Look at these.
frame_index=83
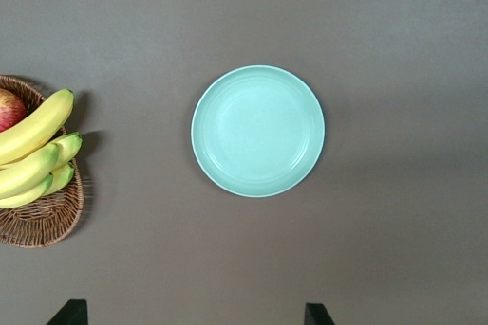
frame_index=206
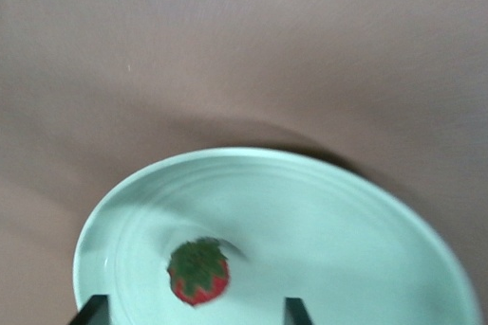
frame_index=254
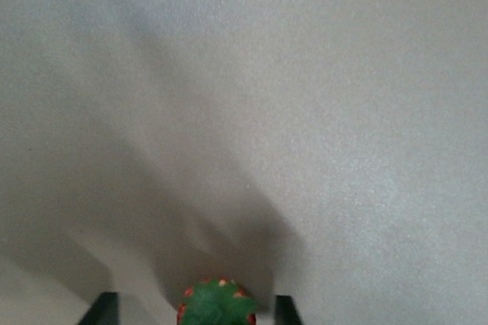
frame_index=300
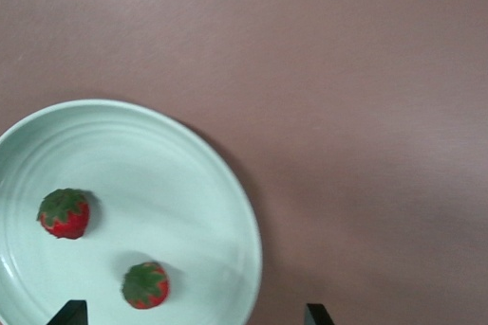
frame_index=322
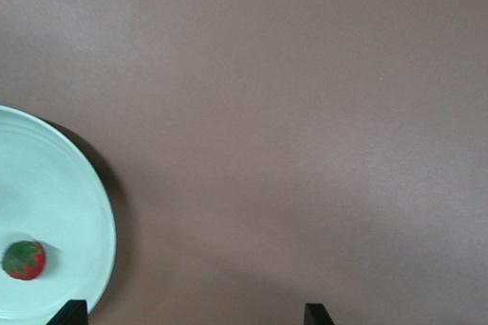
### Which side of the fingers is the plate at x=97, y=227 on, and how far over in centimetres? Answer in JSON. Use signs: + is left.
{"left_cm": 9.0}

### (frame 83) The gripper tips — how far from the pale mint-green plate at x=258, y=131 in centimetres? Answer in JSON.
{"answer_cm": 44.0}

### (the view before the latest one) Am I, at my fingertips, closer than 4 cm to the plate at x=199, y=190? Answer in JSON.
{"answer": false}

